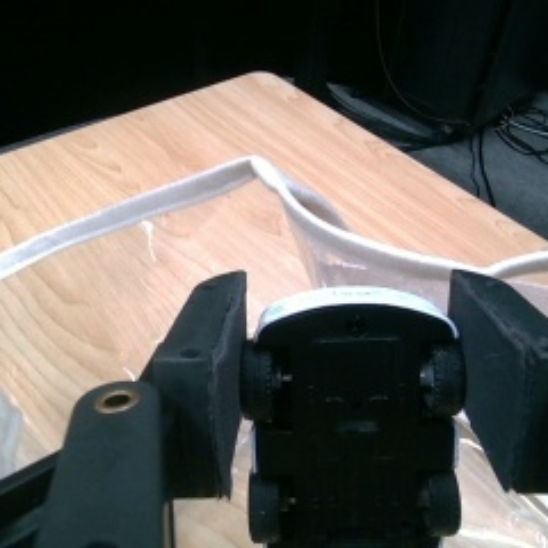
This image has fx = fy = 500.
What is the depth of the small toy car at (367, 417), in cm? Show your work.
Physical size ≈ 3.8 cm
Opposite edges: (250, 417), (453, 417)
Apparent size = 453 - 250 = 203 px
Depth = focal length * physical size / apparent size = 500 * 3.8 / 203 = 9.4 cm
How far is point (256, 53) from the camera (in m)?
1.380
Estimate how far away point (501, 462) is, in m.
0.077
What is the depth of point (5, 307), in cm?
35.5
